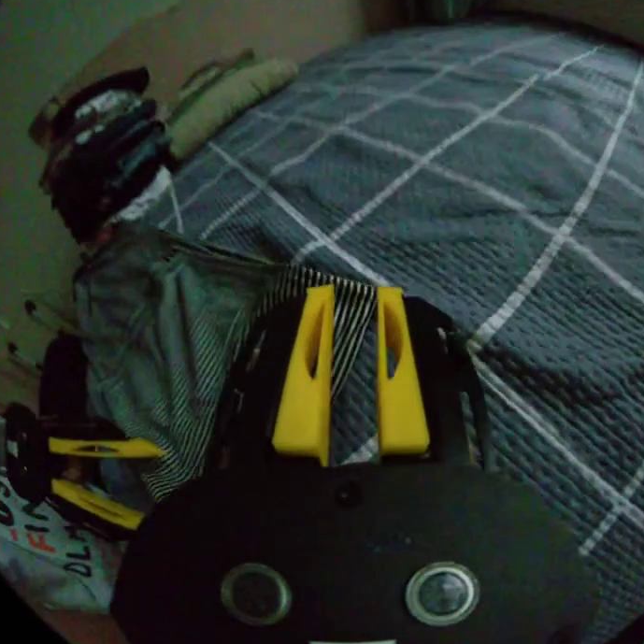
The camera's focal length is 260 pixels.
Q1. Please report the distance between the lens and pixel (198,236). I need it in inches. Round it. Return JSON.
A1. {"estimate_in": 24}

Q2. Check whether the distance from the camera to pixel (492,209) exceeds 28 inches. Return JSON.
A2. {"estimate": false}

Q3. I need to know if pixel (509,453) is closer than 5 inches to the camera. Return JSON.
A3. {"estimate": false}

